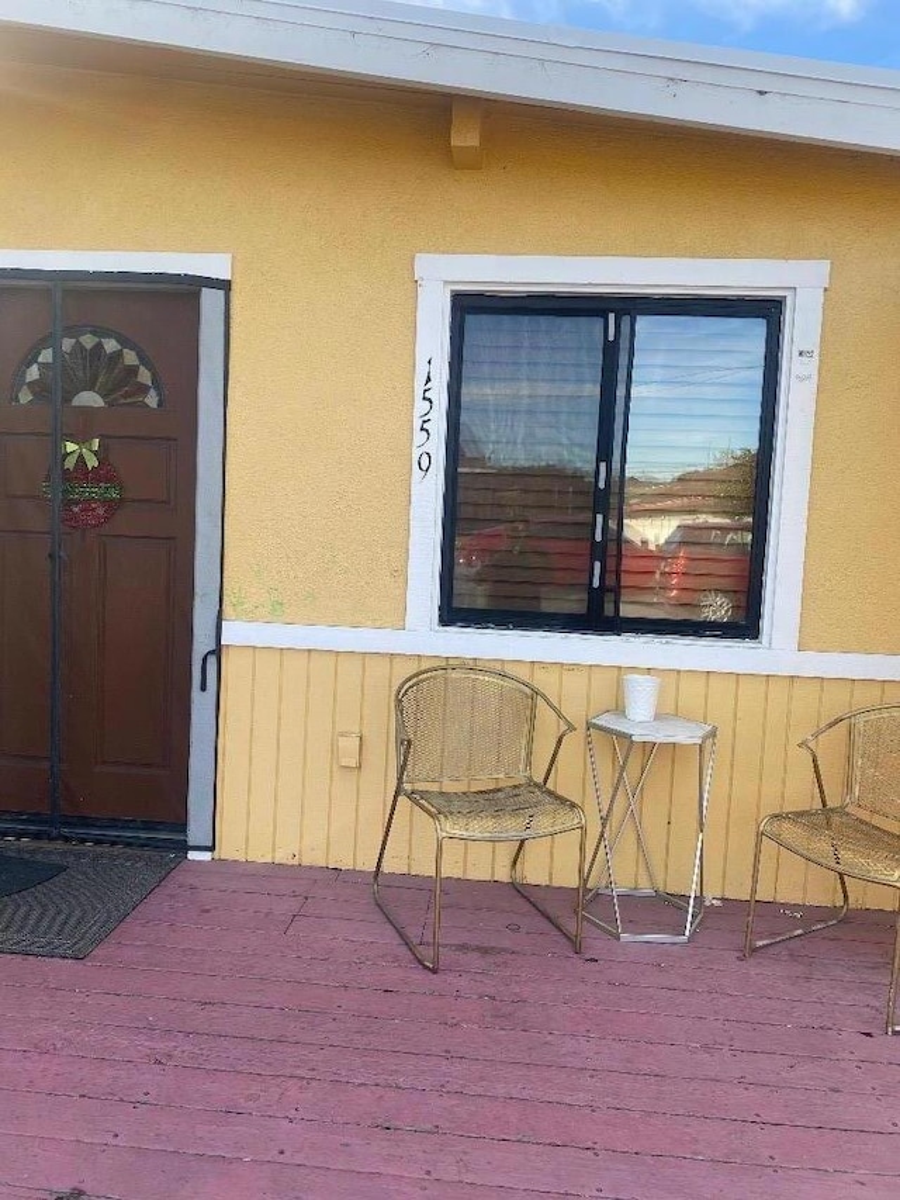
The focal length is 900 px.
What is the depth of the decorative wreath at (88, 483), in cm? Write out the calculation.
Opposite edges: (91, 438), (91, 529)
Actual span: about 33.6 cm
Apparent span = 529 - 438 = 91 px
Distance from the camera = focal length * actual span / apparent span = 900 * 33.6 / 91 = 332.3 cm
